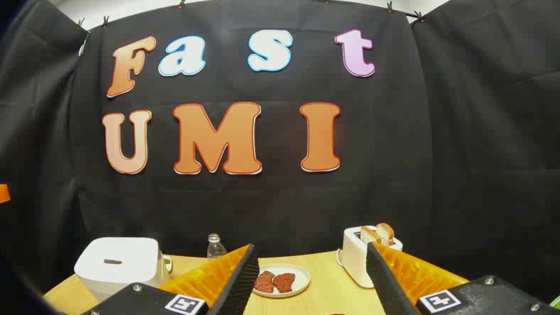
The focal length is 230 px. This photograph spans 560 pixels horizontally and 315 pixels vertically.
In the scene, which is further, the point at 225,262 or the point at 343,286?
the point at 343,286

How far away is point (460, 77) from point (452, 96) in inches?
4.12

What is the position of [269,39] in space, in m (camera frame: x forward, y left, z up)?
(0.853, 0.063, 0.568)

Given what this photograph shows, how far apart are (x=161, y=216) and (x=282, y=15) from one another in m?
1.142

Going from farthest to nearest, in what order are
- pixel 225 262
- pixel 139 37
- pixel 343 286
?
pixel 139 37
pixel 343 286
pixel 225 262

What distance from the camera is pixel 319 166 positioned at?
0.891 m

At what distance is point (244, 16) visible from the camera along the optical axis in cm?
84.6

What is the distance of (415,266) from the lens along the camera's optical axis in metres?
0.086

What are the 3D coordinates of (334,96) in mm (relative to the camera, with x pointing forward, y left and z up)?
(882, -219, 286)

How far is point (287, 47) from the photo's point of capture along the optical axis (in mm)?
860

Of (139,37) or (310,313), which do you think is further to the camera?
(139,37)

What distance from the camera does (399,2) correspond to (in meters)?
1.005

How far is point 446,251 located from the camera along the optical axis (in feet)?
2.391

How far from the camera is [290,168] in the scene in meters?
0.885

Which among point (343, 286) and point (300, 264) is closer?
point (343, 286)

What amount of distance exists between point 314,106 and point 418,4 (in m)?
1.147

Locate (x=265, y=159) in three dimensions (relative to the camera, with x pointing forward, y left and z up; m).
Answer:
(0.877, 0.057, -0.008)

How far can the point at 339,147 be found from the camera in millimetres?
893

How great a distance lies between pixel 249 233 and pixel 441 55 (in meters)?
1.264

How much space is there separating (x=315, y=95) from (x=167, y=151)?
0.659 meters

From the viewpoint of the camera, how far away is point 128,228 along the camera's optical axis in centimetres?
87.0

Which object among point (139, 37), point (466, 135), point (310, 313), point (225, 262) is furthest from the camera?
point (139, 37)

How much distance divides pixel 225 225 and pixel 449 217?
37.83 inches
